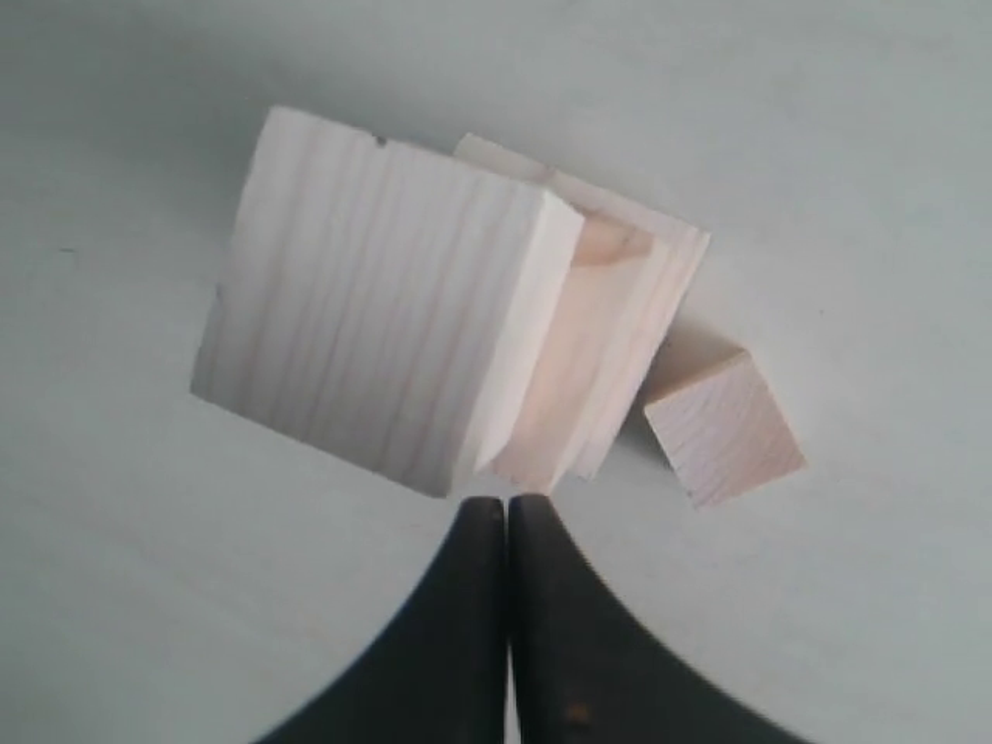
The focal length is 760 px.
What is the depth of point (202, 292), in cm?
33.7
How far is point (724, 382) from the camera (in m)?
0.246
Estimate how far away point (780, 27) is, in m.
0.270
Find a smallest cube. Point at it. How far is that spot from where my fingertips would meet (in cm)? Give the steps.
Where the fingertips would meet: at (503, 555), depth ≈ 12.0 cm
Smallest cube: at (718, 422), depth ≈ 24.7 cm
Forward = object depth − fingertip depth = 24.7 − 12.0 = 12.7 cm
Right of the fingertips ≈ 7.1 cm
Down from the fingertips ≈ -0.7 cm
Distance = √(forward² + right² + down²) = √(12.7² + 7.1² + (-0.7)²) = 14.6 cm
